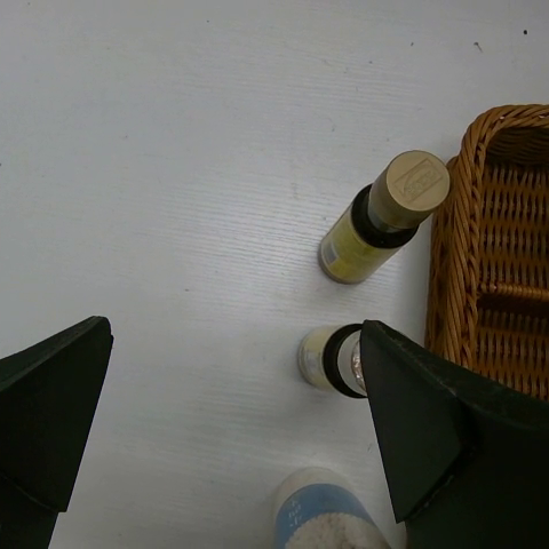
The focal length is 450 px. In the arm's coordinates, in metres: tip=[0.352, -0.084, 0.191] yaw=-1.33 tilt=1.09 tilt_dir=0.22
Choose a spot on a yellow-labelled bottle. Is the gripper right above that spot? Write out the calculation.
Yellow-labelled bottle: pixel (380, 222)
Where the gripper would land: (237, 353)
Offset right in the image: about 0.069 m
Offset up in the image: about 0.055 m
Image right, in the arm's axes = (cos(yaw), sin(yaw)) = (cos(-1.33), sin(-1.33)) = (0.238, -0.971)
Image up, in the arm's axes = (-sin(yaw), cos(yaw)) = (0.971, 0.238)
Move = offset right * image right + offset up * image up = 0.069 * (0.238, -0.971) + 0.055 * (0.971, 0.238) = (0.070, -0.054) m
New position = tip + move = (0.352, -0.084) + (0.070, -0.054) = (0.422, -0.138) m
Length of the move = sqrt(0.070^2 + (-0.054)^2) = 0.088 m
Lined up (within 0.02 m)? 0.088 >= 0.02, so no
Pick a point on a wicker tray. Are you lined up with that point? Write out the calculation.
Wicker tray: pixel (525, 308)
Where the gripper would land: (237, 353)
Offset right in the image: about 0.190 m
Offset up in the image: about 0.027 m
Image right, in the arm's axes = (cos(yaw), sin(yaw)) = (cos(-1.33), sin(-1.33)) = (0.238, -0.971)
Image up, in the arm's axes = (-sin(yaw), cos(yaw)) = (0.971, 0.238)
Move = offset right * image right + offset up * image up = 0.190 * (0.238, -0.971) + 0.027 * (0.971, 0.238) = (0.071, -0.178) m
New position = tip + move = (0.352, -0.084) + (0.071, -0.178) = (0.423, -0.262) m
Length of the move = sqrt(0.071^2 + (-0.178)^2) = 0.192 m
Lined up (within 0.02 m)? 0.192 >= 0.02, so no
